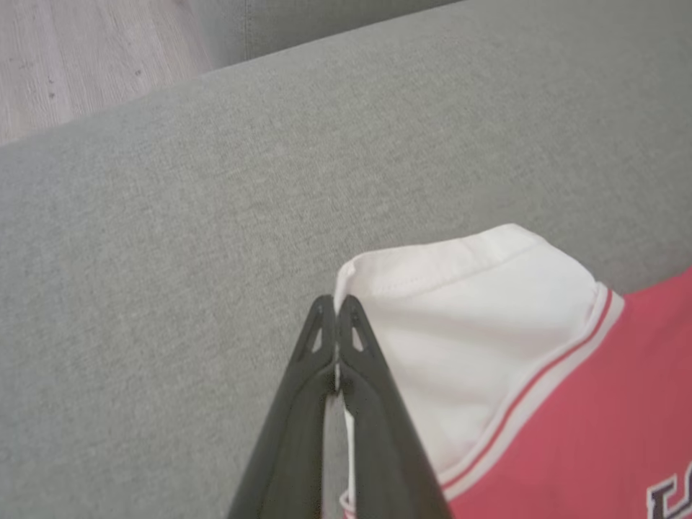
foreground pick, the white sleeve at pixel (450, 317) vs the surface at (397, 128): white sleeve at pixel (450, 317)
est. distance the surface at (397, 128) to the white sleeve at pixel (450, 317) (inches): 4.9
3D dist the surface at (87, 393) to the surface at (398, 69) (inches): 10.2
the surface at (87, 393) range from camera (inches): 6.4
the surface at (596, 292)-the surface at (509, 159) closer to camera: surface at (596, 292)
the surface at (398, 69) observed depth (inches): 9.3
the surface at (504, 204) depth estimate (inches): 8.0
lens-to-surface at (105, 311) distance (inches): 6.9
